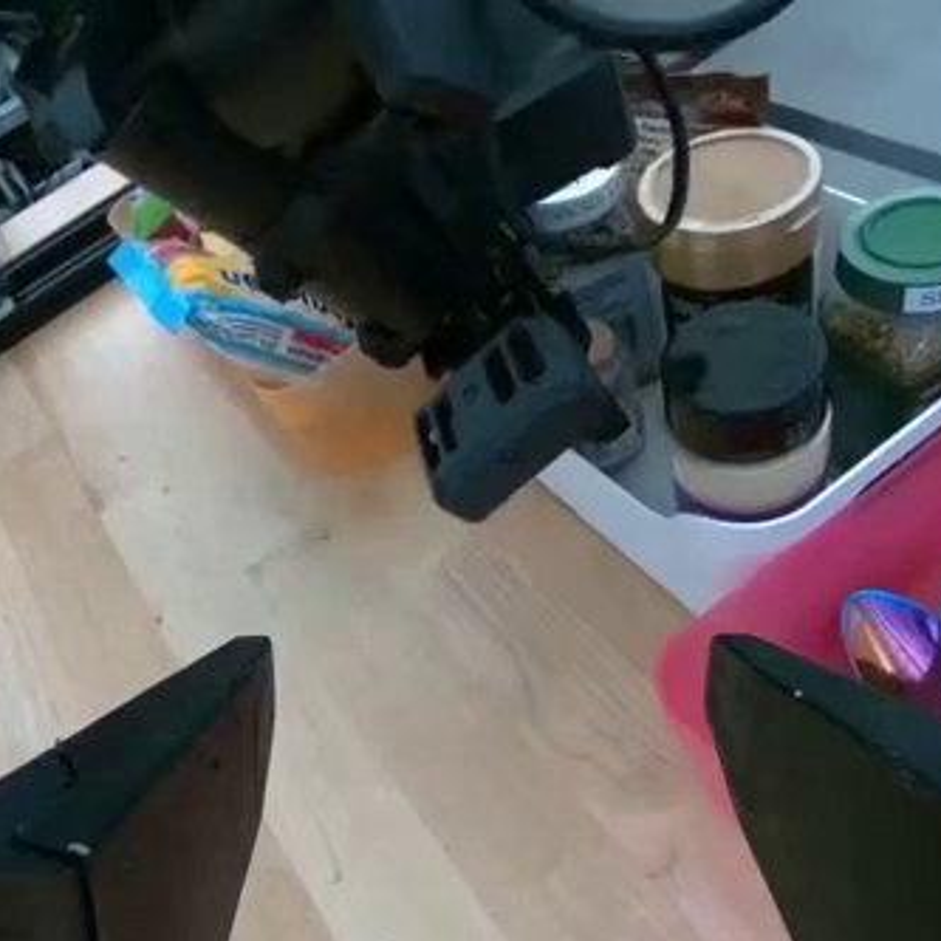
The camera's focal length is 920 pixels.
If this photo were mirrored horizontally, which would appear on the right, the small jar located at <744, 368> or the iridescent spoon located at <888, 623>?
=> the small jar
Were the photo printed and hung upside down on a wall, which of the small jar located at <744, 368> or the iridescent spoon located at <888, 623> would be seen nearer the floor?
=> the small jar
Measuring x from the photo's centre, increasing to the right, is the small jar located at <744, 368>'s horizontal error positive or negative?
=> positive
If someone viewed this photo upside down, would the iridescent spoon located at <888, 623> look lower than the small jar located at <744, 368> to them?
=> no
